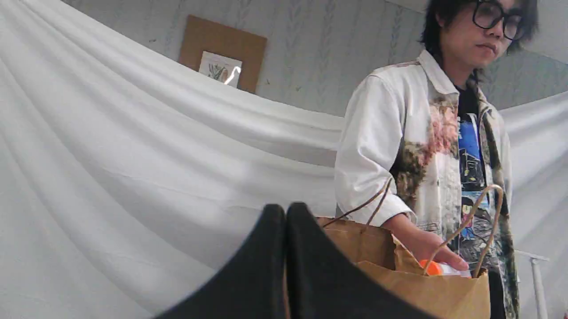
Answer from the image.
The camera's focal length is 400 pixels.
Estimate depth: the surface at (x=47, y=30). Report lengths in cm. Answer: Approximately 114.9 cm
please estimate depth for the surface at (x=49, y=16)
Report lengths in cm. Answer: Approximately 115.0 cm
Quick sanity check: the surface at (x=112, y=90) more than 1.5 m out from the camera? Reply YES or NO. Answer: NO
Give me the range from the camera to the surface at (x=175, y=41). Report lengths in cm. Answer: Approximately 349.7 cm
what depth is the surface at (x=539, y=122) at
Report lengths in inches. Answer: Approximately 56.2 in
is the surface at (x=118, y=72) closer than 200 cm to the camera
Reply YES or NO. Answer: YES
